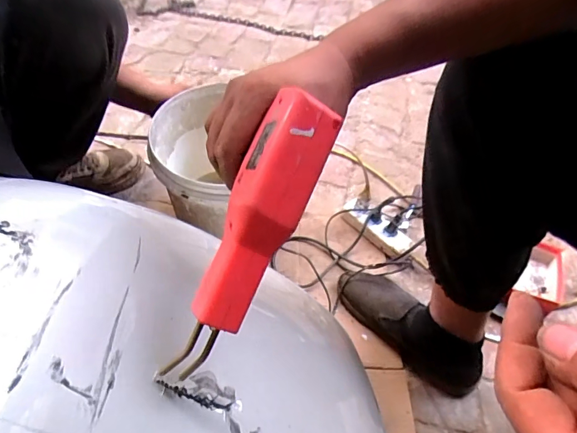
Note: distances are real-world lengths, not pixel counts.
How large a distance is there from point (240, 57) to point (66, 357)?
130.5 cm

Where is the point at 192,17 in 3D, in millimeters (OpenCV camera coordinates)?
(-358, -740, 1505)

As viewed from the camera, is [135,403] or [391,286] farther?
[391,286]

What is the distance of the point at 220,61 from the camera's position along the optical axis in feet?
4.387

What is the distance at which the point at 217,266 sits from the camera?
265 mm

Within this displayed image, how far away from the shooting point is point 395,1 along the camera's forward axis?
33.6 cm

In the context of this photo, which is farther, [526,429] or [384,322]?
[384,322]

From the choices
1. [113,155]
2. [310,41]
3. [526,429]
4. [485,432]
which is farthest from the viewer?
[310,41]

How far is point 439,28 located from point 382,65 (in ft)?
0.172

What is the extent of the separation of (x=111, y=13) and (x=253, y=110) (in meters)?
0.486

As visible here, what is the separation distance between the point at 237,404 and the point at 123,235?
169 millimetres

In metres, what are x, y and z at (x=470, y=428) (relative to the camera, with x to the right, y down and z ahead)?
(0.293, 0.341, 0.651)

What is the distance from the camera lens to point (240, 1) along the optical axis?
1.625 meters

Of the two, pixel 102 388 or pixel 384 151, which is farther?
pixel 384 151

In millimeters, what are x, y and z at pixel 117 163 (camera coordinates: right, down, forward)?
(-374, -115, 886)

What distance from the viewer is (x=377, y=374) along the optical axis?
682mm

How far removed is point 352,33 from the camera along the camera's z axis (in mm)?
338

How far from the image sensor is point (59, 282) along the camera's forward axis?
10.46 inches

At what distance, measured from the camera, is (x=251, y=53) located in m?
1.405

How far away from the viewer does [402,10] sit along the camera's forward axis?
0.329m

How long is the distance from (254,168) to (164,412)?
0.176 metres

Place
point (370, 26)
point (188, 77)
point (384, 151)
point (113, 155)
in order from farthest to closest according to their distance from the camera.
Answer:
1. point (188, 77)
2. point (384, 151)
3. point (113, 155)
4. point (370, 26)

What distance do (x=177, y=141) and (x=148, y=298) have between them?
1.589 ft
